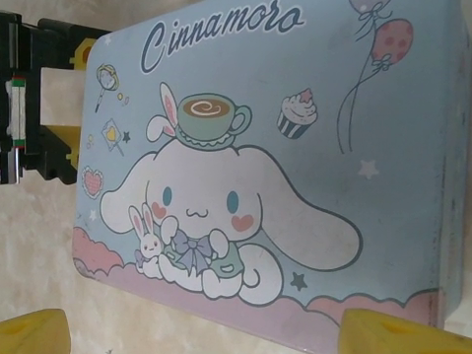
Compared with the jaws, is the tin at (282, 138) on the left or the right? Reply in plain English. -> I'd say right.
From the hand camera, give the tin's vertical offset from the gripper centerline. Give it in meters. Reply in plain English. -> Move 0.028 m up.
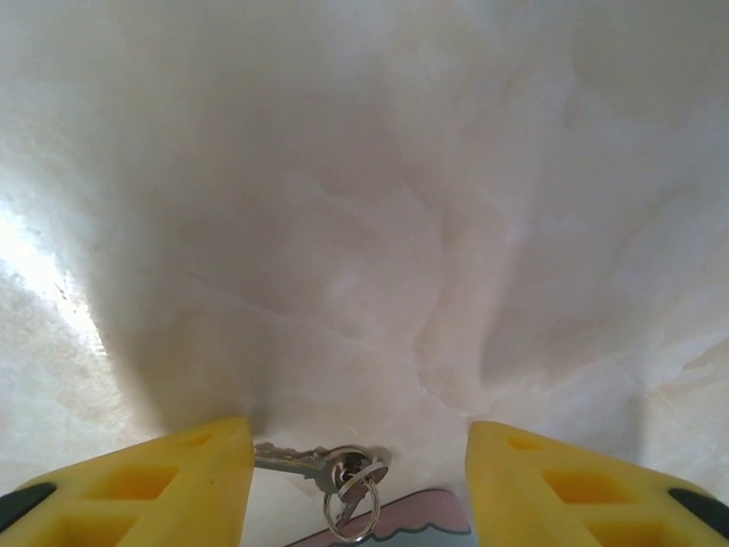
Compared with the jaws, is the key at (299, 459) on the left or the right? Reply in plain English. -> I'd say left.
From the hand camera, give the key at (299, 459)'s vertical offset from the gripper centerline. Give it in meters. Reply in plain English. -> Move 0.013 m down.
